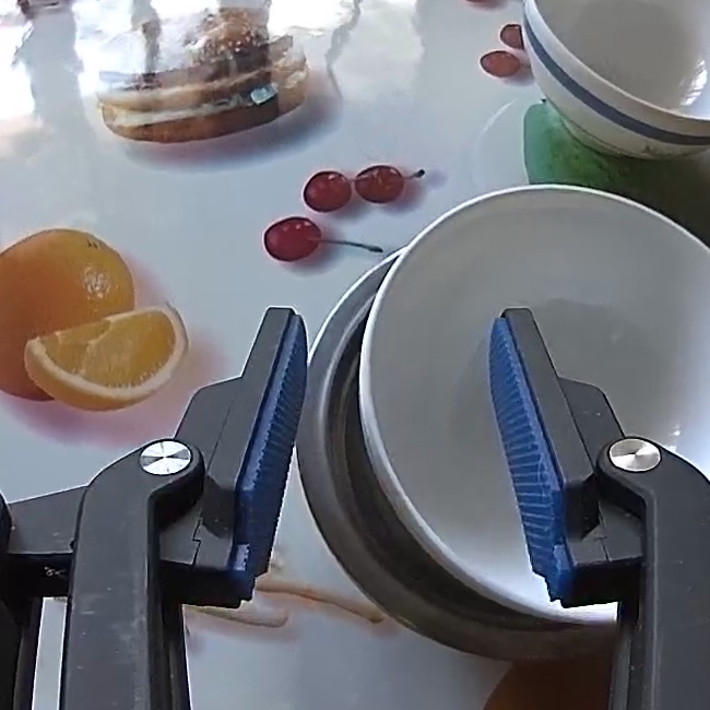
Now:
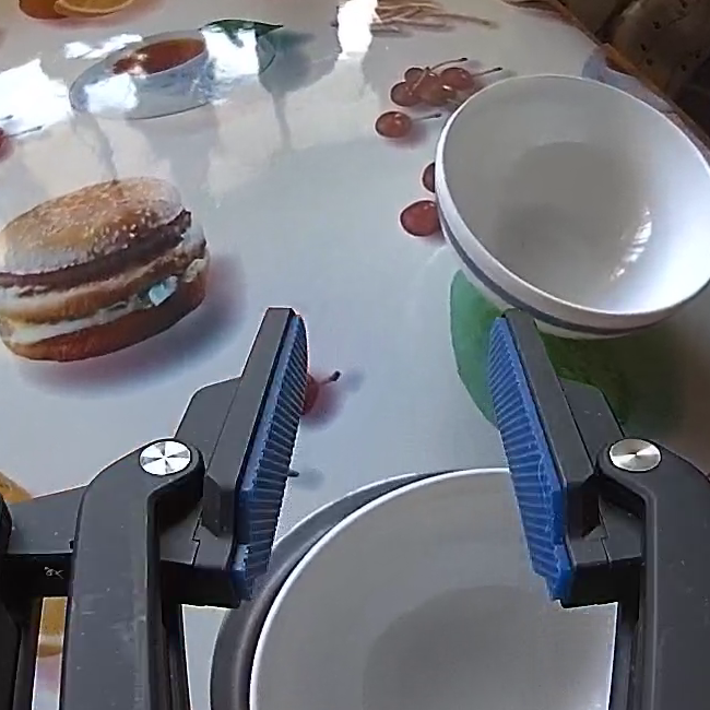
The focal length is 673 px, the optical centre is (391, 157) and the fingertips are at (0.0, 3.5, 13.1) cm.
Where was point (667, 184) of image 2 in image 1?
out of view
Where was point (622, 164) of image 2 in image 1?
[682, 25]
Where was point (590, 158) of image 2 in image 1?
[654, 16]
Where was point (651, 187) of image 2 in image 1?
[707, 47]
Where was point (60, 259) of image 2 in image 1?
[167, 63]
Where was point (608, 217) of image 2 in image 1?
[668, 67]
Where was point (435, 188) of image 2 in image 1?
[521, 22]
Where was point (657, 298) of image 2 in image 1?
out of view
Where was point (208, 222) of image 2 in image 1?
[307, 45]
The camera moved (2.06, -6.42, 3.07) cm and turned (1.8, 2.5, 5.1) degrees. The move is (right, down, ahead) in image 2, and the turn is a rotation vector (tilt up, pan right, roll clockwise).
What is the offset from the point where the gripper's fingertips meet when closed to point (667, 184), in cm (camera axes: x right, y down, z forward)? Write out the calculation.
Match in image 1: out of view, so can't triangulate
Estimated depth ≈ 25.4 cm
Right of the camera ≈ 11.1 cm
Down from the camera ≈ 1.1 cm
From the fingertips = (right, down, depth) − fingertips = (11.1, 1.1, 25.4) − (0.0, 3.5, 13.1) = (11.1, -2.4, 12.3) cm
Between the fingers? no
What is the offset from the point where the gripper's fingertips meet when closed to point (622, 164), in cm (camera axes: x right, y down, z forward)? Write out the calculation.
Match in image 1: (682, 25)
Lens distortion: too large to triangulate
Estimated depth ≈ 26.3 cm
Right of the camera ≈ 9.4 cm
Down from the camera ≈ 0.3 cm
From the fingertips = (right, down, depth) − fingertips = (9.4, 0.3, 26.3) − (0.0, 3.5, 13.1) = (9.4, -3.2, 13.2) cm
Between the fingers? no
